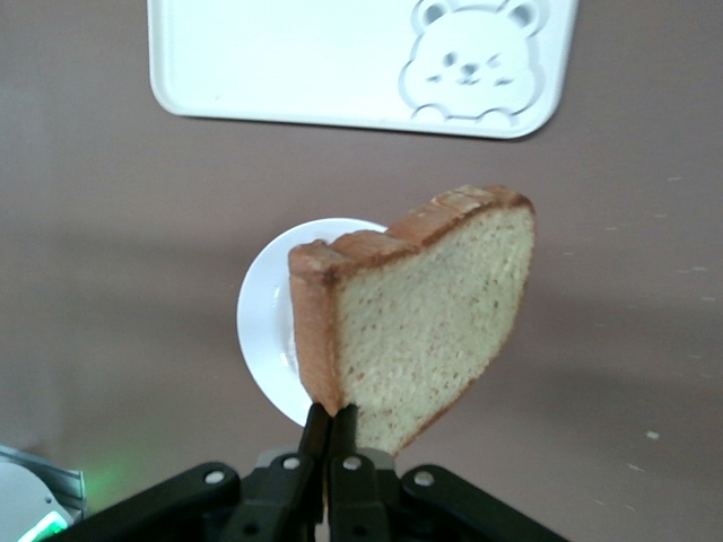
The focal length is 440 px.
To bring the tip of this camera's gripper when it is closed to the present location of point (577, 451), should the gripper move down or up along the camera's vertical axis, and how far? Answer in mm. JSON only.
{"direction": "down", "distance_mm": 110}

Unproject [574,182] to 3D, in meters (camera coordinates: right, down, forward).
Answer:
(0.176, -0.076, 0.365)

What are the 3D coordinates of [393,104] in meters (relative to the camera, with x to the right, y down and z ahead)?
(0.026, -0.150, 0.388)

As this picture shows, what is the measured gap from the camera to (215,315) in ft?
1.622

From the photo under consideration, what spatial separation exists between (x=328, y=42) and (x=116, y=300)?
38.7cm

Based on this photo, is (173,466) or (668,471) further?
(173,466)

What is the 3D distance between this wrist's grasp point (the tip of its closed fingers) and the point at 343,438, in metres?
0.031

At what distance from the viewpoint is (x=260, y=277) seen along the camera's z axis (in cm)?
43.6

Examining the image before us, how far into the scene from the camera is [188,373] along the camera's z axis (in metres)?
0.522

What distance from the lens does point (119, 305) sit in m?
0.530

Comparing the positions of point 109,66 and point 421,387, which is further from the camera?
point 109,66

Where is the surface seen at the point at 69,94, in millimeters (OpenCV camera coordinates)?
(-331, -201, 486)

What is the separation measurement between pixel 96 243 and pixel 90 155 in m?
0.102

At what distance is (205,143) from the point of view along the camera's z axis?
0.452 metres

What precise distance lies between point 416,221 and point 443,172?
0.245m

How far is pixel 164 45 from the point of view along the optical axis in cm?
43.9

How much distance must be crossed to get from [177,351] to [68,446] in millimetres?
261

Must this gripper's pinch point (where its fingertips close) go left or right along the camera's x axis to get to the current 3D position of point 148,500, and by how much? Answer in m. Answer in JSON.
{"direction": "left", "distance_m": 0.040}

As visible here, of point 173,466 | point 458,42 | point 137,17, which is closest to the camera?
point 458,42

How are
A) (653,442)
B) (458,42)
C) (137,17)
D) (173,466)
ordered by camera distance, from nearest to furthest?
(458,42), (653,442), (137,17), (173,466)

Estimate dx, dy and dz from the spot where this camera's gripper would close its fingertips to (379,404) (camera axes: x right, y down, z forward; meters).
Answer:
(0.016, -0.009, 0.005)

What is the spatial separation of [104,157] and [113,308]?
0.181 meters

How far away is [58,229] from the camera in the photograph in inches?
20.91

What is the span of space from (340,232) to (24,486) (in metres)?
0.606

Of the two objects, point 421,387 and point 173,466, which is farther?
point 173,466

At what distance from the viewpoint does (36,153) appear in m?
0.516

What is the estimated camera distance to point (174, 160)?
1.531ft
